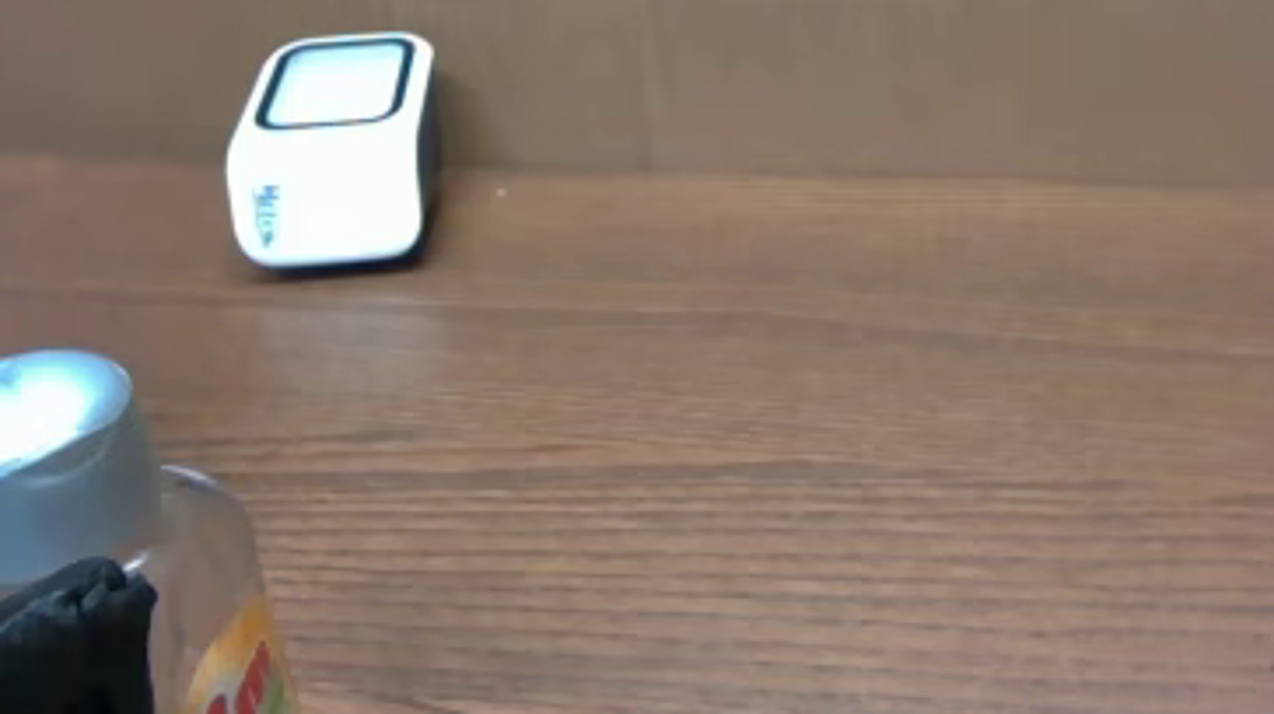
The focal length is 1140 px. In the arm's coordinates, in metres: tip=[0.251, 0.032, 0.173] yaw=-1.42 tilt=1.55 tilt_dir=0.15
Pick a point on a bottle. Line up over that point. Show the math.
Bottle: pixel (43, 488)
Spot straight below the gripper: below the image
Offset right in the image ≈ -0.105 m
Offset up in the image ≈ 0.060 m
Image right, in the arm's axes = (cos(yaw), sin(yaw)) = (cos(-1.42), sin(-1.42)) = (0.150, -0.989)
Image up, in the arm's axes = (-sin(yaw), cos(yaw)) = (0.989, 0.150)
Move = offset right · image right + offset up · image up = -0.105 · (0.150, -0.989) + 0.060 · (0.989, 0.150) = (0.044, 0.113) m
New position = tip + move = (0.251, 0.032) + (0.044, 0.113) = (0.295, 0.145) m
Length of the move = √(0.044² + 0.113²) = 0.121 m
Lined up before moving (within 0.02 m)? 0.121 ≥ 0.02, so no
